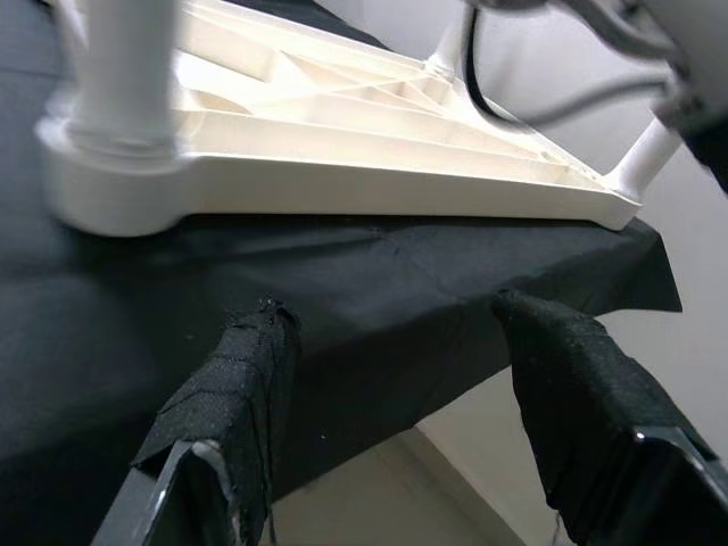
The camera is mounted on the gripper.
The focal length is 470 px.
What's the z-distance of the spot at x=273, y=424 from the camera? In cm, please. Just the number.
7.9
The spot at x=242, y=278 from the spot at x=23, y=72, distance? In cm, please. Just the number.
21.2
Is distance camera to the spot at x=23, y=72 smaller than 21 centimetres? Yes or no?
no
